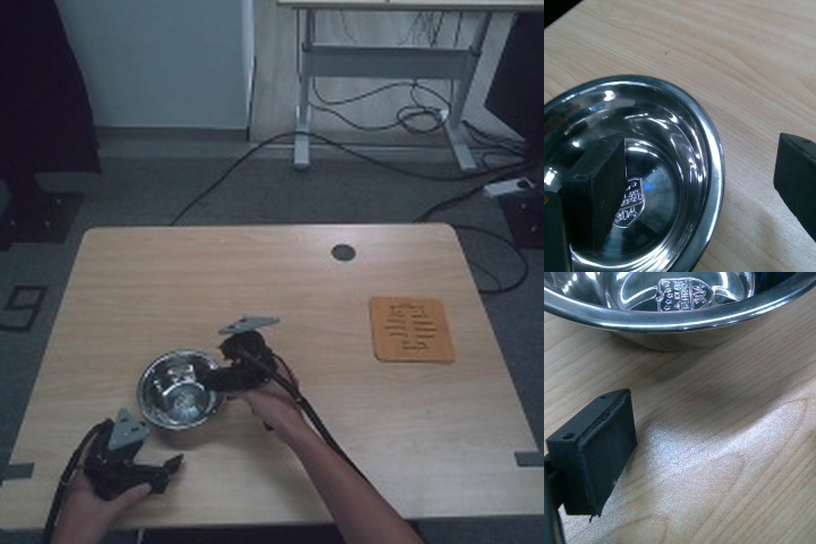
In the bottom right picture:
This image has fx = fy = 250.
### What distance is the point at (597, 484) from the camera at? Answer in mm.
76 mm

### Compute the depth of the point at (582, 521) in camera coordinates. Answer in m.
0.103 m

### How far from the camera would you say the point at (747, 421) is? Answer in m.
0.108 m

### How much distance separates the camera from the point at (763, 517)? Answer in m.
0.093 m

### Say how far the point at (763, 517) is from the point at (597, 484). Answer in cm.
6.3 cm

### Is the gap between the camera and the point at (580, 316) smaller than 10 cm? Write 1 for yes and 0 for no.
1

